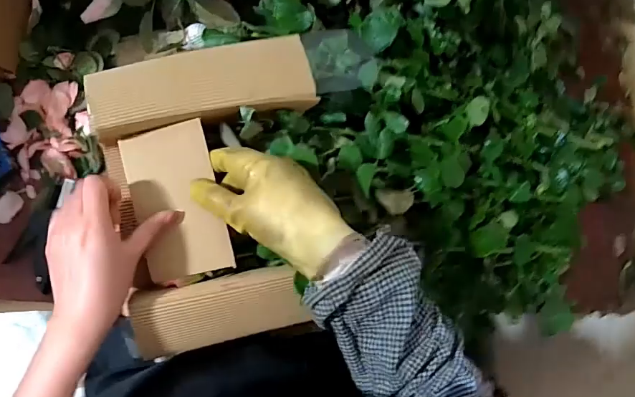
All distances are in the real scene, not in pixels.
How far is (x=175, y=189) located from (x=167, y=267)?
0.072m

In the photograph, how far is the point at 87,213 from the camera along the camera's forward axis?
0.318 metres

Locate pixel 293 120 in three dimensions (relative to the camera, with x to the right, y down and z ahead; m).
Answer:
(-0.021, -0.077, 0.439)

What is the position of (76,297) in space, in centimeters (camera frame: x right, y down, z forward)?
(-19.2, 7.8, 31.0)

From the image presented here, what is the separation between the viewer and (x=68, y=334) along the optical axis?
305 millimetres

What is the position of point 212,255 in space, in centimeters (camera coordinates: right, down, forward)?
(-9.5, 5.1, 38.6)

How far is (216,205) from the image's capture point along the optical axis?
366mm

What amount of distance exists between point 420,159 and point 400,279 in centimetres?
19.5

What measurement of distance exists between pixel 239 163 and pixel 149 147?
0.297 ft

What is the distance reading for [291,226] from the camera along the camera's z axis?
0.333 m

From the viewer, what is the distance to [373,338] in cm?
35.8

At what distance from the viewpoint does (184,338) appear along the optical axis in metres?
0.372

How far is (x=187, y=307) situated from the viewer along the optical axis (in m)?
0.365

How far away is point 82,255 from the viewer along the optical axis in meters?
0.312

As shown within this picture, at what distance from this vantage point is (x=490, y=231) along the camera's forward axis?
53.9 cm
